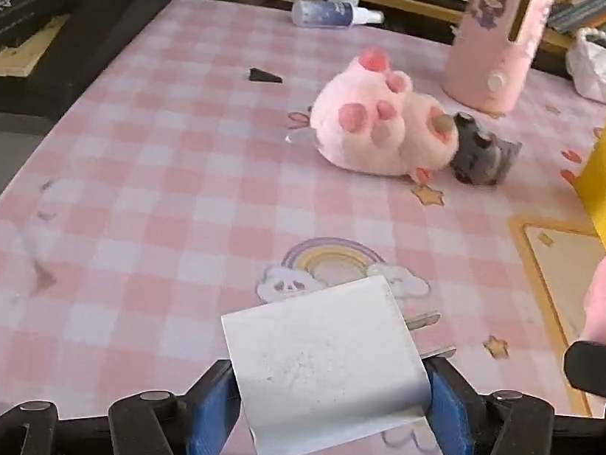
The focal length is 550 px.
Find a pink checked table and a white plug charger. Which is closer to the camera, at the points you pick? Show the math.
Pink checked table: at (157, 186), depth ≈ 36.0 cm
White plug charger: at (325, 363), depth ≈ 13.7 cm
Comparison: 13.7 < 36.0
Closer: white plug charger
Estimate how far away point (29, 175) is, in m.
0.34
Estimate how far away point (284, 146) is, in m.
0.43
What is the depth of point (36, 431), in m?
0.08
